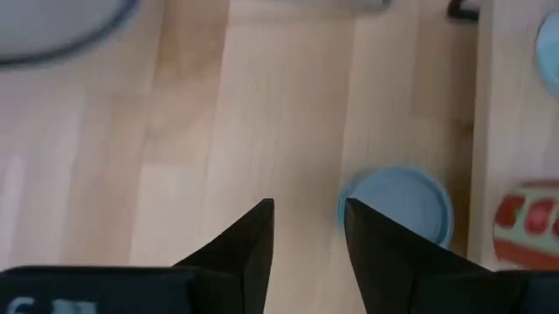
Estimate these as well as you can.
Query: Teleop check — nudging the hand 4.5 inches forward, would it still be short of the small teal can?
Result: nope
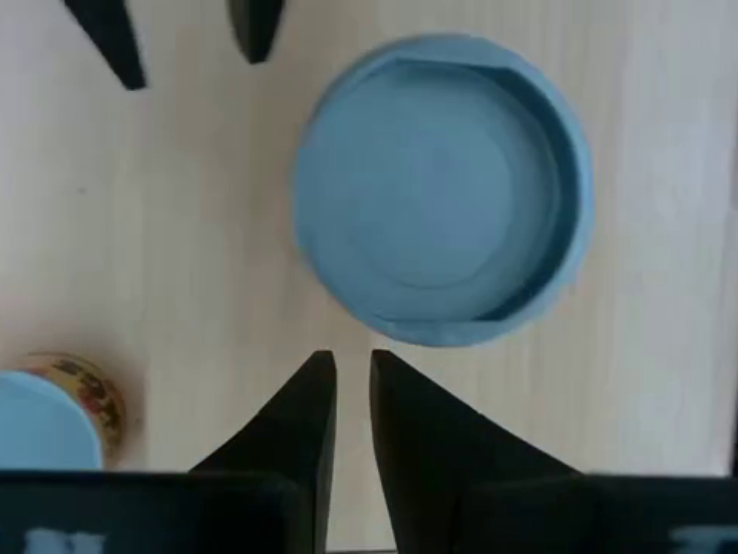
Query: Teleop check — nudging the hand 2.7 inches forward, would it still be short of the smaller yellow-labelled can at (14, 439)?
Result: nope
